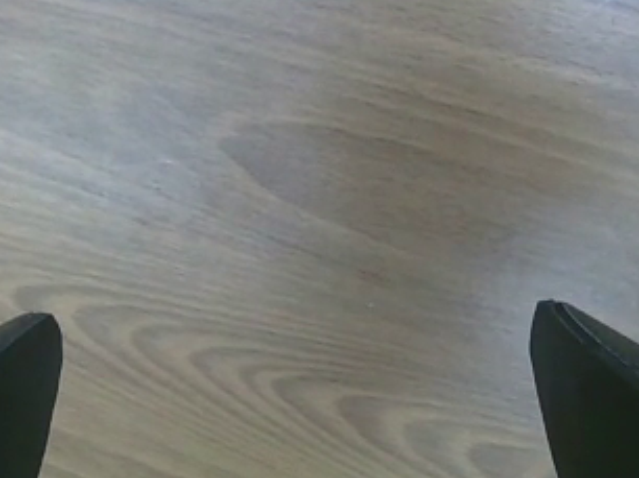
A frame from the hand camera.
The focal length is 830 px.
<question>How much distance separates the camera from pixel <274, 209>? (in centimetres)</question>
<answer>23.7</answer>
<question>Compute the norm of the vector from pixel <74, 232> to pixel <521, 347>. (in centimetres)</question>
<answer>13.6</answer>
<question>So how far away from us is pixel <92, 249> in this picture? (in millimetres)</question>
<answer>251</answer>
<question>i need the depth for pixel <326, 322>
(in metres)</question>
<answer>0.244</answer>
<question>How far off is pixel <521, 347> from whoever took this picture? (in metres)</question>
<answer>0.235</answer>
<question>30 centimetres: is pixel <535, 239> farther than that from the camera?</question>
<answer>no</answer>
